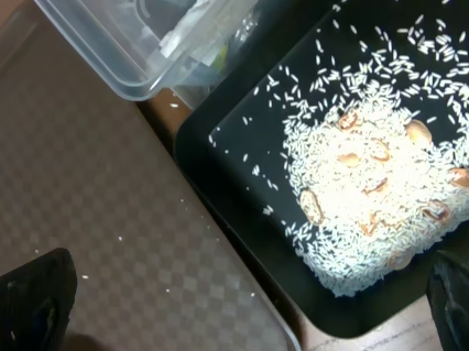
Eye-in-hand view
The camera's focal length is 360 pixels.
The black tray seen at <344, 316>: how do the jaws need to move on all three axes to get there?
6.9 centimetres right / 14.3 centimetres down / 11.2 centimetres forward

